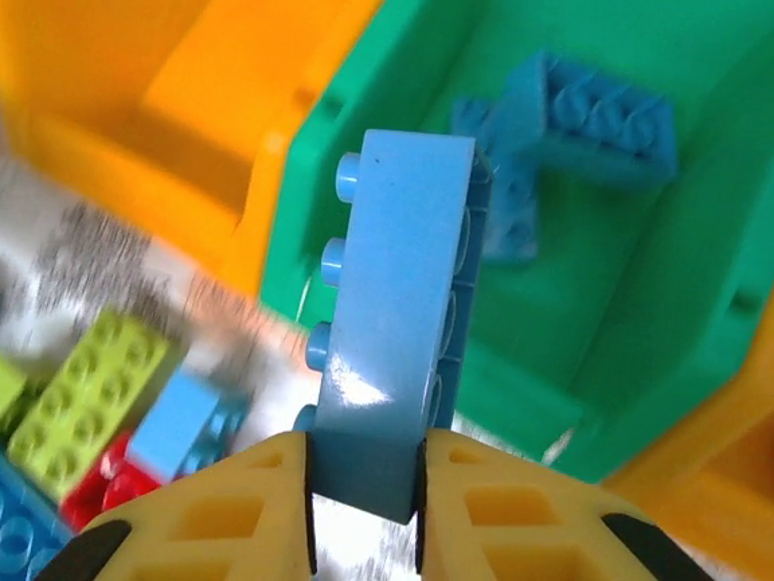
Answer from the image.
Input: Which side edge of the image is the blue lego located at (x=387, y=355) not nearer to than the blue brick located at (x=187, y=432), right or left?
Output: Left
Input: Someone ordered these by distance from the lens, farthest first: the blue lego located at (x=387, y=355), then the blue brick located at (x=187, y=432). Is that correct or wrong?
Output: Wrong
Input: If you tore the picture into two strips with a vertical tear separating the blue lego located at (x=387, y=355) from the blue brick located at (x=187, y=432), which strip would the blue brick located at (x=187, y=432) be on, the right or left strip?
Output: Left
